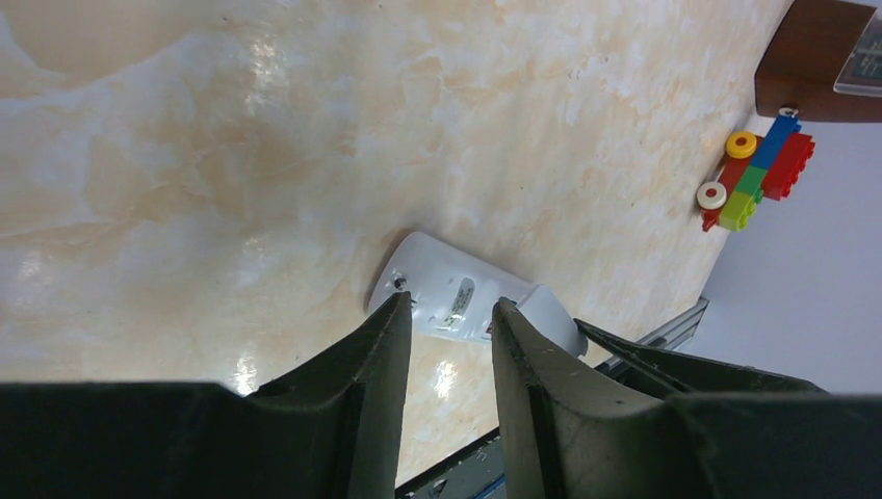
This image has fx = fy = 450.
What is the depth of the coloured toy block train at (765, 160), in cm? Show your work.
Physical size ~ 12.3 cm
Edges: (701, 208), (801, 134)
Size in the image = sqrt((801 - 701)**2 + (208 - 134)**2) = 124 px
Distance = focal length * physical size / size in the image = 450 * 12.3 / 124 = 44.6 cm
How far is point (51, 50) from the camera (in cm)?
9.8
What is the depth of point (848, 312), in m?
0.65
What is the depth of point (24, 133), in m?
0.10
